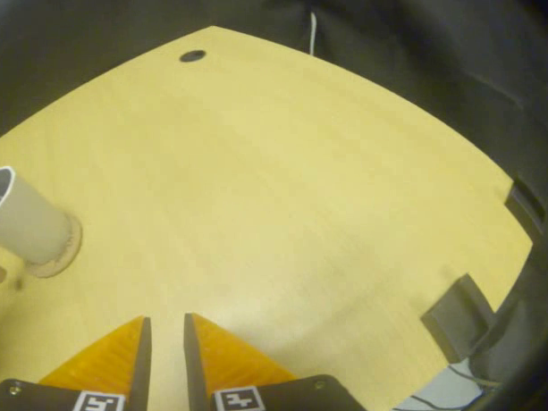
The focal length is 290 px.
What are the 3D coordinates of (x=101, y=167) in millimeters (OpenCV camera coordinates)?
(-233, -60, 337)

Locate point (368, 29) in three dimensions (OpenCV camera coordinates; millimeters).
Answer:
(267, -425, 518)

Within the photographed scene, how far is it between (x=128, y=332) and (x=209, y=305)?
121 millimetres

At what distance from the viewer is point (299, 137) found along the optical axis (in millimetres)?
342

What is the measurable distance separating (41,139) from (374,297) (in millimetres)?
598

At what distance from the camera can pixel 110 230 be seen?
0.909ft

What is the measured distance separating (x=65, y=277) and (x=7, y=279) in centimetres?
10.3

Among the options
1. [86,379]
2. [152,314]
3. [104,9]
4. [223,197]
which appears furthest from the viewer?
[104,9]

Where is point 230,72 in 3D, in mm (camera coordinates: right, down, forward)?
(-59, -262, 452)

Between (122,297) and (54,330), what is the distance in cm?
9.2

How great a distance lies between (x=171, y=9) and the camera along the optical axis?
0.506 metres

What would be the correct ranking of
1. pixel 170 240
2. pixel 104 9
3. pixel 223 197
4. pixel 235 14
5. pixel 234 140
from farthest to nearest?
pixel 235 14, pixel 104 9, pixel 234 140, pixel 223 197, pixel 170 240

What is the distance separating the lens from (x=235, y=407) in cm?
6.8

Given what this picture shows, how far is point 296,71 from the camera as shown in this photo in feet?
1.433

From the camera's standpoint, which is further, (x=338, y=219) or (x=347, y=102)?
(x=347, y=102)

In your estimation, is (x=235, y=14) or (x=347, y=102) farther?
(x=235, y=14)

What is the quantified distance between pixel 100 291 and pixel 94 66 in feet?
1.925

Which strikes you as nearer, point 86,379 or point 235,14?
point 86,379

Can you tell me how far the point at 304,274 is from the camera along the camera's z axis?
0.800 ft

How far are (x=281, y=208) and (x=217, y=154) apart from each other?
0.115 meters

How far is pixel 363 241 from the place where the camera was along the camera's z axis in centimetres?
25.8

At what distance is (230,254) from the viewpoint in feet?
0.849

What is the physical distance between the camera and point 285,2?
58.3cm
